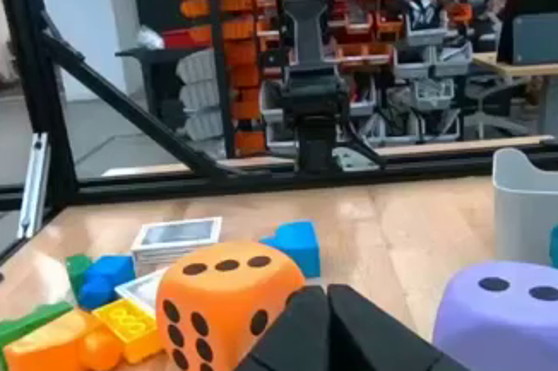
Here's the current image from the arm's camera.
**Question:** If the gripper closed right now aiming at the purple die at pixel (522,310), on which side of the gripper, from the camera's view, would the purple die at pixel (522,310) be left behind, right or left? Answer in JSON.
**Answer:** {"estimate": "right"}

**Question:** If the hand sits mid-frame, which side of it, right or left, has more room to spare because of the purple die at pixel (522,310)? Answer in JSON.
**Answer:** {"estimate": "left"}

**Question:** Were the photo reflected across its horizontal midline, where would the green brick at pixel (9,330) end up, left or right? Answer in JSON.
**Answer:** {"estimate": "left"}

